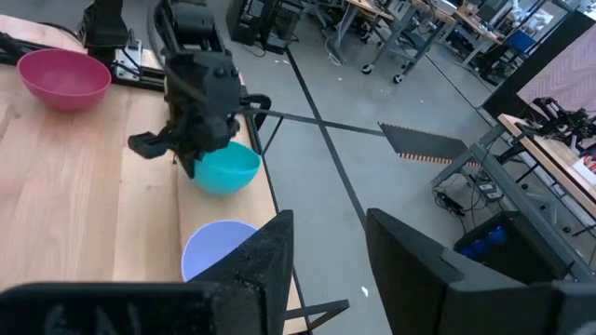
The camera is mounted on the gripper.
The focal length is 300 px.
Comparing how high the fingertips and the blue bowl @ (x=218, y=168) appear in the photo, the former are lower.
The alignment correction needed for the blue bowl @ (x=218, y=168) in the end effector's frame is 150 millimeters left and 123 millimeters down.
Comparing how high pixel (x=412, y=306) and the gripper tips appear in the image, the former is lower.
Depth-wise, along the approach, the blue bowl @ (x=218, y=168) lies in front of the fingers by 388 millimeters.
